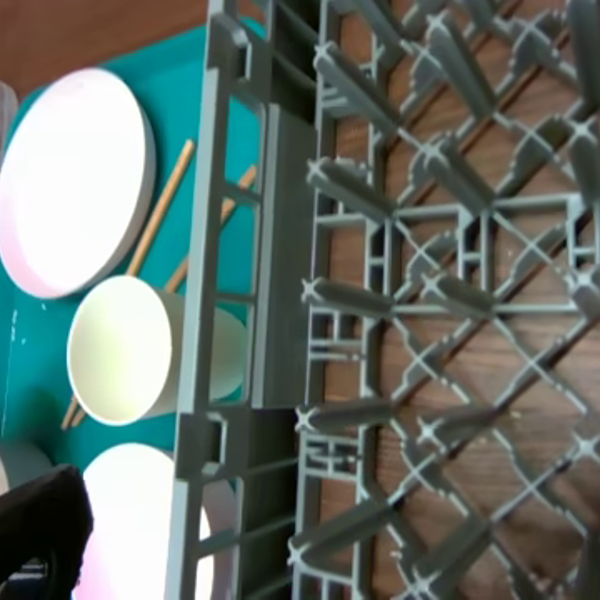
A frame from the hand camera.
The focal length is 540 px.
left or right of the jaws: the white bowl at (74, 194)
Left
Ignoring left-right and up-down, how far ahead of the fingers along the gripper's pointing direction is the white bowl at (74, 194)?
Around 37.2 centimeters
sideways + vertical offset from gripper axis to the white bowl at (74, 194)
22.9 centimeters to the left, 3.7 centimeters down
